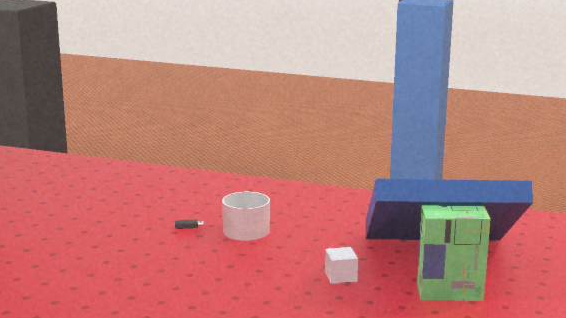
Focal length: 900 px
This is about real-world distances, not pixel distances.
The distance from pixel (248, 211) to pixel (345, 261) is 14.9 centimetres.
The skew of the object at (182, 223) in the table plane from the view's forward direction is 82°.
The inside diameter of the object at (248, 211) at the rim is 5.2 centimetres.
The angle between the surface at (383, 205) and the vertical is 51°.
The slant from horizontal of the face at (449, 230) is 90°.
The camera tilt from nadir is 72°.
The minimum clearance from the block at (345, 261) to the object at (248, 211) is 11.3 centimetres.
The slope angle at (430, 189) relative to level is 53°.
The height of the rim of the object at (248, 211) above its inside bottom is 3.1 centimetres.
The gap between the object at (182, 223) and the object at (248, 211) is 2.4 centimetres.
